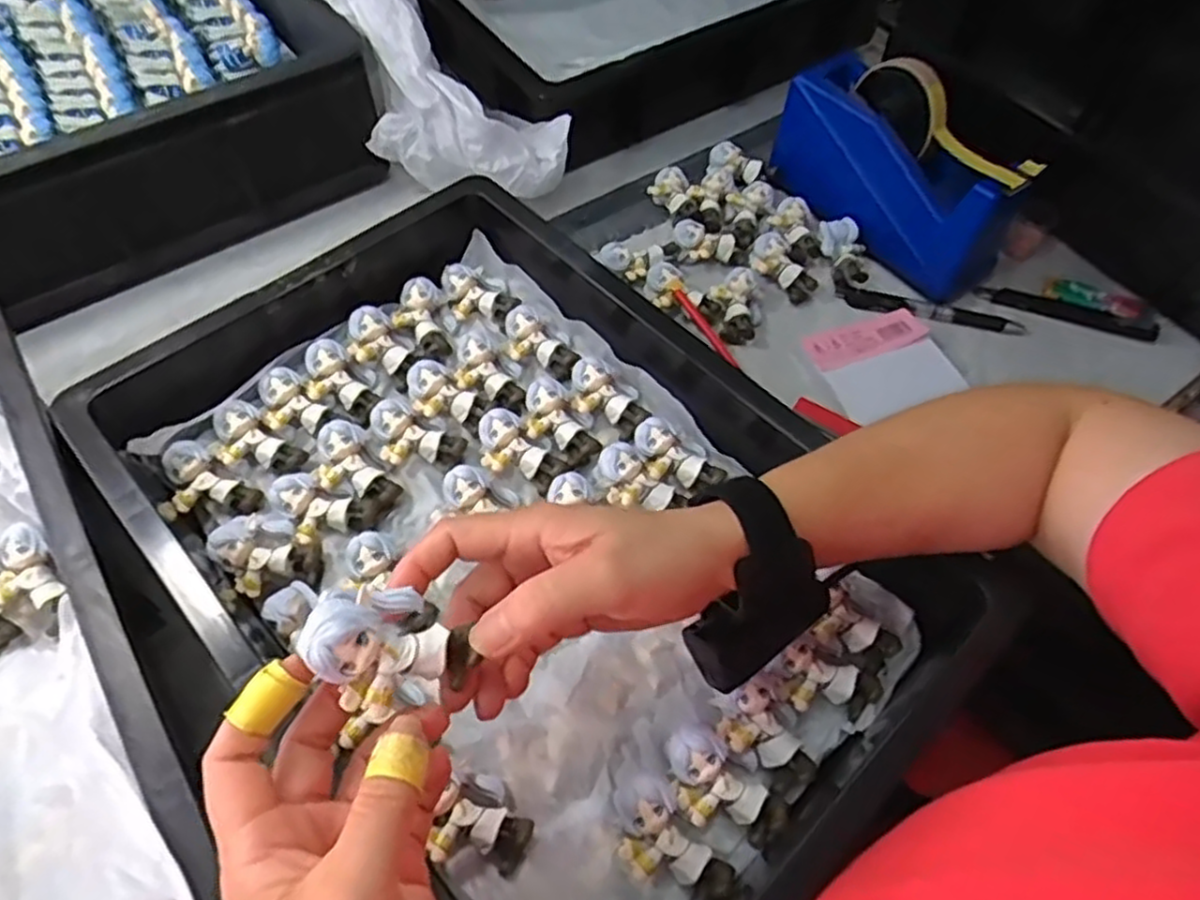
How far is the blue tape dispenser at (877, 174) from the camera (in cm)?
55.3
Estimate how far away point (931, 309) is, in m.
0.538
